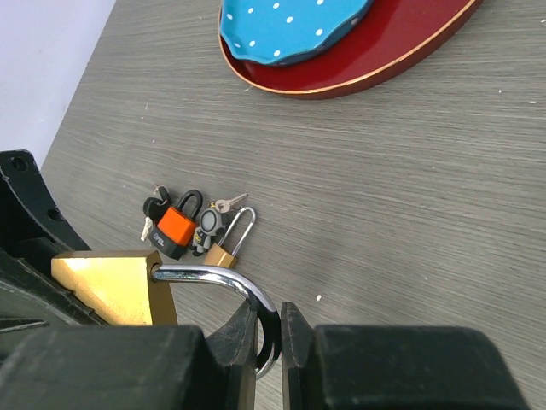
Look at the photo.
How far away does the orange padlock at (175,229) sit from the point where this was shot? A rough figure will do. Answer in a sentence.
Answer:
Looking through the camera, the orange padlock at (175,229) is about 317 millimetres away.
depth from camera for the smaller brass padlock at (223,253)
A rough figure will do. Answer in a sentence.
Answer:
Seen from the camera, the smaller brass padlock at (223,253) lies at a depth of 298 millimetres.
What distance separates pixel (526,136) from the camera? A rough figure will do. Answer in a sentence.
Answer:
In this image, the depth of pixel (526,136) is roughly 204 millimetres.
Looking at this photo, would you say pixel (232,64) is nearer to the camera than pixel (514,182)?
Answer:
No.
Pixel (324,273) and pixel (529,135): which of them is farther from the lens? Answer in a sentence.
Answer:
For pixel (324,273) versus pixel (529,135), the deeper object is pixel (324,273).
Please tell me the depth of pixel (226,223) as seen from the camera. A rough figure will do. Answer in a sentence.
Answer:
From the viewpoint of this photo, pixel (226,223) is 312 millimetres away.
